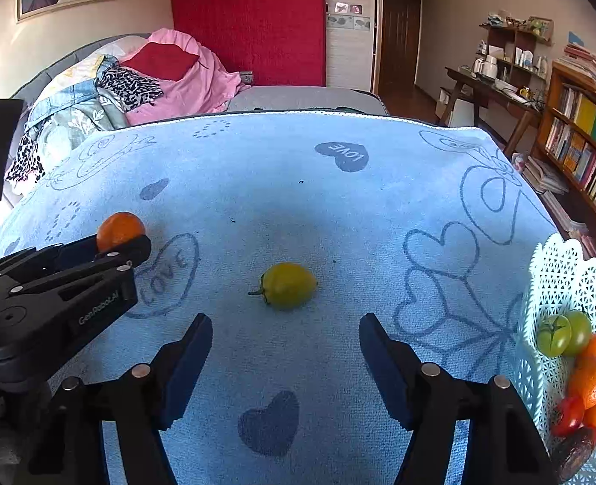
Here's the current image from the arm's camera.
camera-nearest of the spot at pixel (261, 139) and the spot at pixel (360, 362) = the spot at pixel (360, 362)
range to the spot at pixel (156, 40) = 128.7 cm
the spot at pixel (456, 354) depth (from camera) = 12.9 cm
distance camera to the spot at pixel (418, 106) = 297.8 cm
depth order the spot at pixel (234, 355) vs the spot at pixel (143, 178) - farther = the spot at pixel (143, 178)
